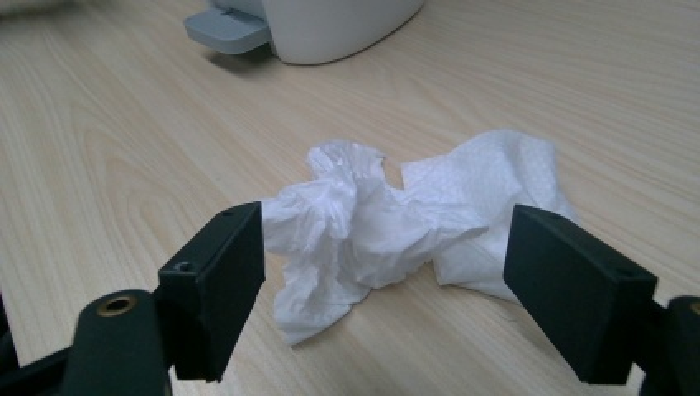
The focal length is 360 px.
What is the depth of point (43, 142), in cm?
23.6
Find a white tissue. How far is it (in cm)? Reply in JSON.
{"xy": [359, 230], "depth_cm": 13.2}
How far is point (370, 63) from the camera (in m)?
0.270
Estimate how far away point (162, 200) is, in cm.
19.5
